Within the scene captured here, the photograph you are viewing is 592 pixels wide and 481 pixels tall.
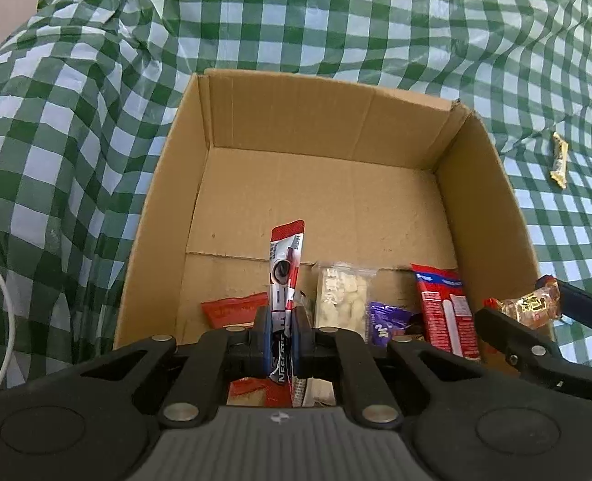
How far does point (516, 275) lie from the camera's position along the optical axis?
228 mm

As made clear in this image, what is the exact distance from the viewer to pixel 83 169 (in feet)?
0.91

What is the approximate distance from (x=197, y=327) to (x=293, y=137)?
0.689 ft

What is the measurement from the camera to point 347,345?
9.4cm

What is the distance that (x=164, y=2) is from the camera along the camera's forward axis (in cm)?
35.3

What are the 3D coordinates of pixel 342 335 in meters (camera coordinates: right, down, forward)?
(0.015, 0.030, 0.102)

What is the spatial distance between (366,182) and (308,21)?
0.25 meters

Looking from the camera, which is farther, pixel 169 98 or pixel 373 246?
pixel 169 98

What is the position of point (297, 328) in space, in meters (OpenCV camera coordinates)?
(0.001, 0.030, 0.114)

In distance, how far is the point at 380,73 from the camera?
1.237 ft

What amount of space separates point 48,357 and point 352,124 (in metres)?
0.35

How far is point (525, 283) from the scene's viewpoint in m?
0.22

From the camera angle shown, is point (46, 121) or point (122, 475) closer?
point (122, 475)

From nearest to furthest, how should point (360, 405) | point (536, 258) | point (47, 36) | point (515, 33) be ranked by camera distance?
point (360, 405) < point (536, 258) < point (47, 36) < point (515, 33)

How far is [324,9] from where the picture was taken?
392mm

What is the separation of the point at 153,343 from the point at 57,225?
0.22 metres

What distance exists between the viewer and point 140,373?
0.233ft

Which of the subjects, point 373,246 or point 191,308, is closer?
point 191,308

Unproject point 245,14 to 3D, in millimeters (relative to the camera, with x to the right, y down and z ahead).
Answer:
(-68, -313, 390)

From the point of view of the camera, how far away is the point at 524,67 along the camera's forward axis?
1.365 feet

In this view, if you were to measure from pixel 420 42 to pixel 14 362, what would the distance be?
547mm

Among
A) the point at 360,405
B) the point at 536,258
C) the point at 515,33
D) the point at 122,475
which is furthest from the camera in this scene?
the point at 515,33

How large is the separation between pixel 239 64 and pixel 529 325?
0.46m
